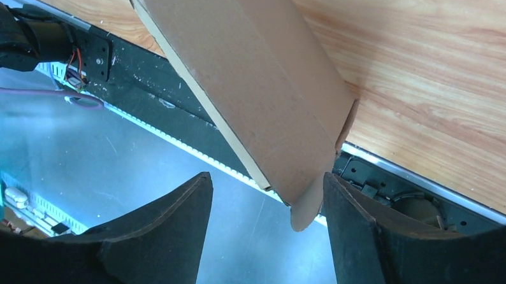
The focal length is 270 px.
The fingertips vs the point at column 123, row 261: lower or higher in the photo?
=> Higher
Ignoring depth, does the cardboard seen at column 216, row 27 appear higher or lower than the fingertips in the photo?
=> Higher
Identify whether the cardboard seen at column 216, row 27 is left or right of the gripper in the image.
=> Left
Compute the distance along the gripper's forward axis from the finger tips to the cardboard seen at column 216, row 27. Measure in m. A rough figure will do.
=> Approximately 0.08 m
